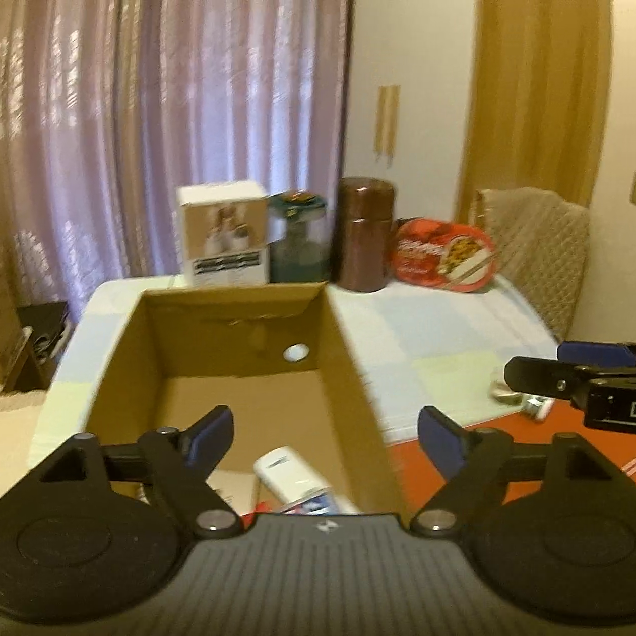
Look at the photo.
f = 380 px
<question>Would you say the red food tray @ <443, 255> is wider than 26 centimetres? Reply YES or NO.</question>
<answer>NO.</answer>
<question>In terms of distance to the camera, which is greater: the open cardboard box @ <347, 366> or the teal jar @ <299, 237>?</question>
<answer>The teal jar.</answer>
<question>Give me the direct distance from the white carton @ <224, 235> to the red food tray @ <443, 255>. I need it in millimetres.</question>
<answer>Approximately 405 millimetres.</answer>
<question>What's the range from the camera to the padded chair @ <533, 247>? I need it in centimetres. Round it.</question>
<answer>Approximately 81 centimetres.</answer>
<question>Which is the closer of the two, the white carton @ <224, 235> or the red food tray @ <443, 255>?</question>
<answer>The white carton.</answer>
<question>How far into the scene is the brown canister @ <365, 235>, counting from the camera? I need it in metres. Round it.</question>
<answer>Approximately 0.64 metres.</answer>
